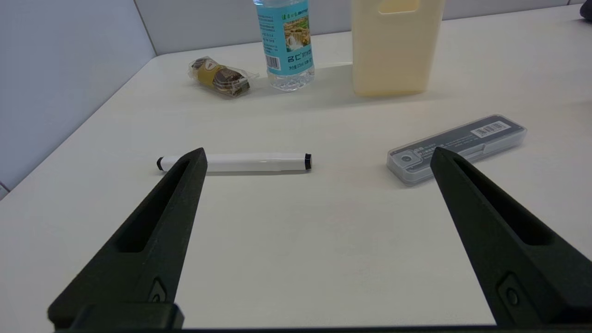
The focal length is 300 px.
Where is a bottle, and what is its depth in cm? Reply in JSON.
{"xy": [282, 14], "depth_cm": 34.7}
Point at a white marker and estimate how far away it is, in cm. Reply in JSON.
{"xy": [276, 162], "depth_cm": 27.5}
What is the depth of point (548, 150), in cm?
26.0
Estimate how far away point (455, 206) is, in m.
0.105
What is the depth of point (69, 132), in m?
0.395
